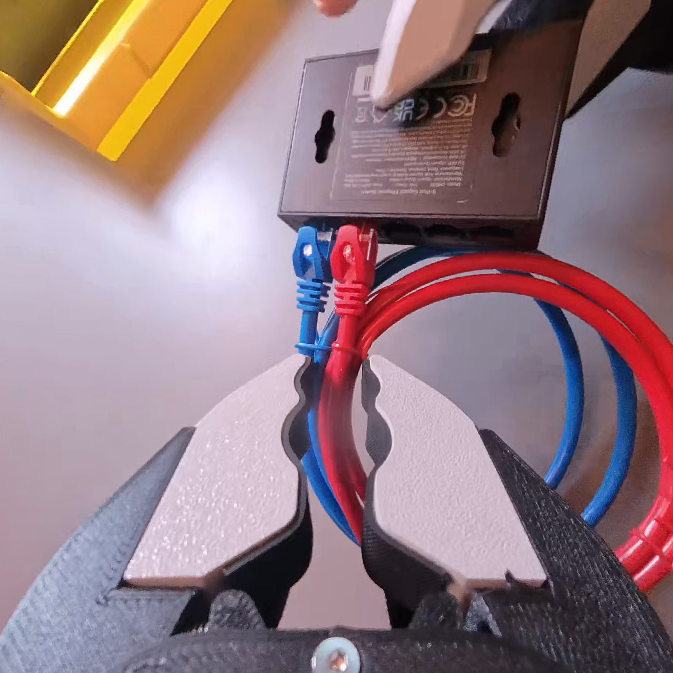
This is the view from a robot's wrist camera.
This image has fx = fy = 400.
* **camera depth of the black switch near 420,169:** 0.13 m
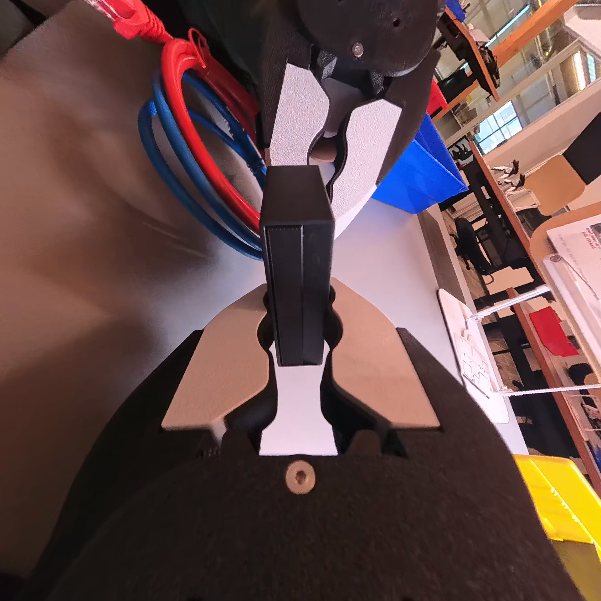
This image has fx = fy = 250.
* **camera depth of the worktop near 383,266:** 0.36 m
